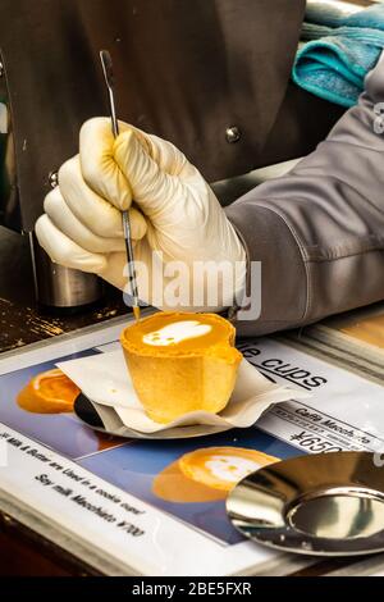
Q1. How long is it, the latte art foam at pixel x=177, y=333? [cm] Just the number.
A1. 3.8

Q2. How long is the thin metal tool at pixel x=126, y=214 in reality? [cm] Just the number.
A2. 14.7

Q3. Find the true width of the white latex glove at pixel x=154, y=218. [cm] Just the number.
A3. 8.3

